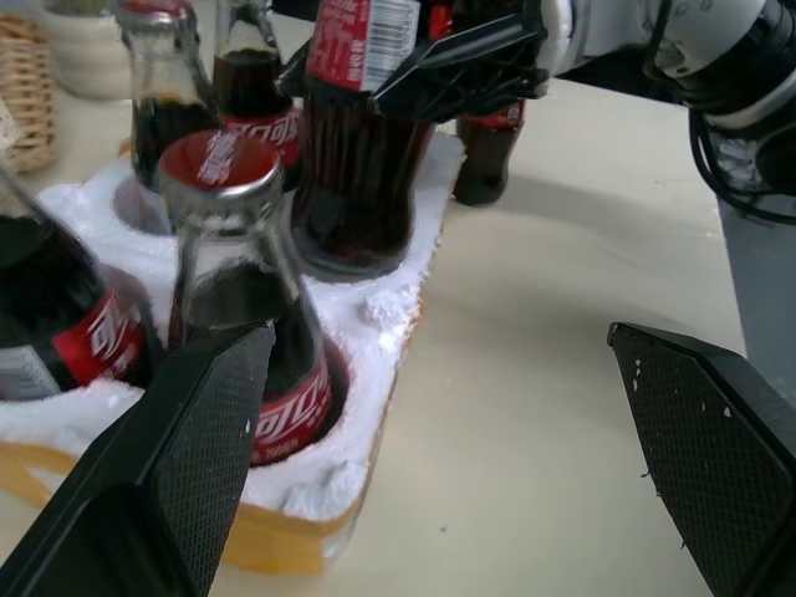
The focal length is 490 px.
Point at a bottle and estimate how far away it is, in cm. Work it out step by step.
Location: (239, 279)
Endpoints: (171, 312), (301, 281)
Size in pixels = sqrt((301 - 171)^2 + (312 - 281)^2) = 134 px
Real size ≈ 3.8 cm
Depth = focal length * real size / size in pixels = 490 * 3.8 / 134 = 13.9 cm
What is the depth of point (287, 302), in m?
0.141
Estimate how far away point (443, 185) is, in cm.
27.1
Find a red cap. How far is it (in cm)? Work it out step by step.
Location: (208, 161)
Endpoints: (161, 159), (277, 159)
Size in pixels = 277 - 161 = 116 px
Real size ≈ 2.6 cm
Depth = focal length * real size / size in pixels = 490 * 2.6 / 116 = 11.0 cm
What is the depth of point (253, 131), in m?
0.275
